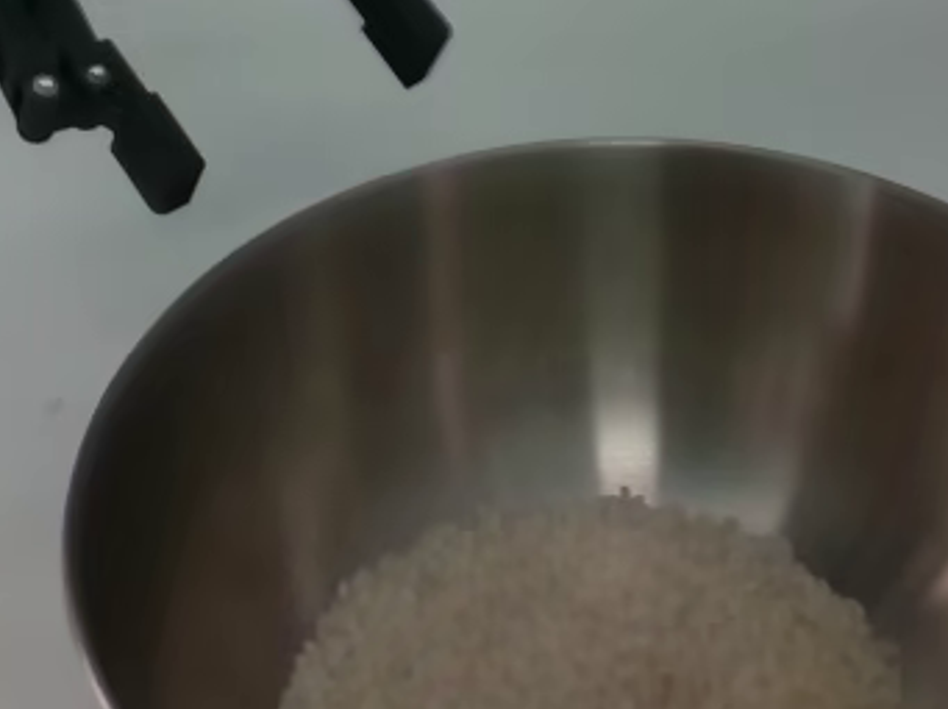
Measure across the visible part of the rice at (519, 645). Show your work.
True span ≈ 13.2 cm
Edge pixels: (304, 645), (891, 645)
Apparent span = 891 − 304 = 587 px
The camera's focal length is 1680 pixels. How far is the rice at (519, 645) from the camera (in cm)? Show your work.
Distance = focal length × true span / apparent span = 1680 × 13.2 / 587 = 37.8 cm
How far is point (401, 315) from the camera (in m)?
0.404
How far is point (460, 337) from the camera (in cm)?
41.2
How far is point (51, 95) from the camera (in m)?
0.322
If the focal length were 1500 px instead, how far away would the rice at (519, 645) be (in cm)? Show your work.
Distance = focal length × true span / apparent span = 1500 × 13.2 / 587 = 33.7 cm
